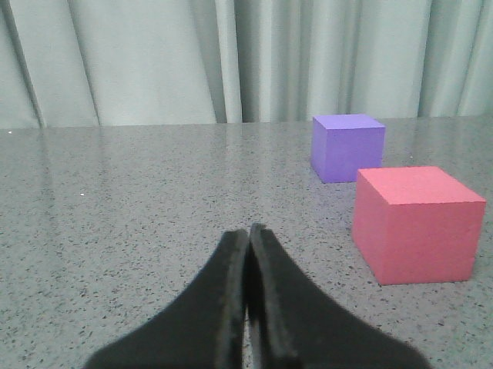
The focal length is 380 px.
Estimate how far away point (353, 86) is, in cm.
68.2
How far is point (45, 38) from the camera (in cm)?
58.1
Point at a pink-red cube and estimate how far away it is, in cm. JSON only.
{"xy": [418, 218], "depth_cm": 23.0}
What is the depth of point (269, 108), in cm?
64.8
